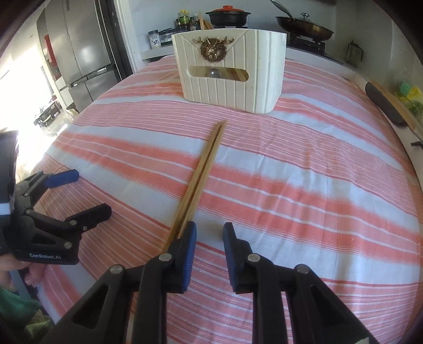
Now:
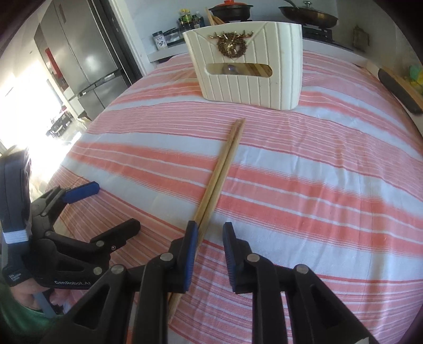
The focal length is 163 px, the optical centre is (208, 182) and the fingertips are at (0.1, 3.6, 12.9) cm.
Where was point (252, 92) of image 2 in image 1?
[229, 95]
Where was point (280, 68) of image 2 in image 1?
[256, 74]
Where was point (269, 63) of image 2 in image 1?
[246, 69]
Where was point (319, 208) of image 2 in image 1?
[279, 204]
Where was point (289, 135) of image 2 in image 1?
[259, 136]
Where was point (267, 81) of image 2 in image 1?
[243, 85]
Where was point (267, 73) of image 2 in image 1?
[245, 78]
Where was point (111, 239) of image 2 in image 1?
[82, 220]
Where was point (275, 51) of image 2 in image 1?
[252, 57]
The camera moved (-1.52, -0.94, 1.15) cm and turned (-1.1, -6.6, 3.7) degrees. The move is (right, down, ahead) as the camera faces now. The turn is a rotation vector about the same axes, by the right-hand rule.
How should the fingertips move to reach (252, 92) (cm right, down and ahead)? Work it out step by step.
In image 1: (229, 95)
Lens distortion: too large to triangulate
Depth by eye: about 19.2 cm
Right of the camera: about 6.0 cm
Down from the camera: about -12.4 cm
From the fingertips = (right, down, depth) - fingertips = (6.0, -12.4, 19.2) - (0.1, 3.6, 12.9) = (5.9, -16.0, 6.3) cm
Between the fingers? no
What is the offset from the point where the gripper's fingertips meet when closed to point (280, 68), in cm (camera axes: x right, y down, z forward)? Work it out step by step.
In image 1: (256, 74)
Lens distortion: too large to triangulate
Depth by eye: about 14.2 cm
Right of the camera: about 8.4 cm
Down from the camera: about -13.4 cm
From the fingertips = (right, down, depth) - fingertips = (8.4, -13.4, 14.2) - (0.1, 3.6, 12.9) = (8.3, -17.0, 1.3) cm
Between the fingers? no
